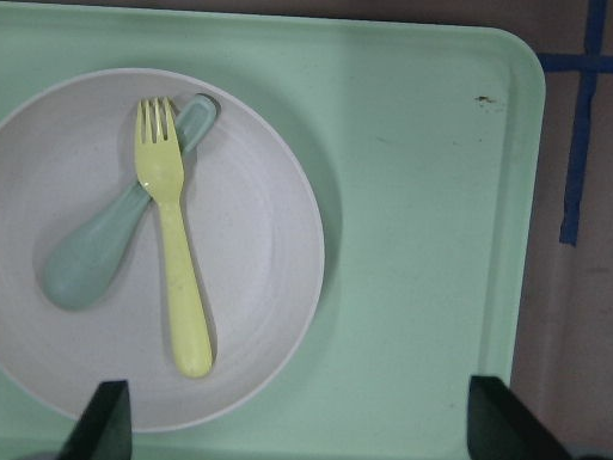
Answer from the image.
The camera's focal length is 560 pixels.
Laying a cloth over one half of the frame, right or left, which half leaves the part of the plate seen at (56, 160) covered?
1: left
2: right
1
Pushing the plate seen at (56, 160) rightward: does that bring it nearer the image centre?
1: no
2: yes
2
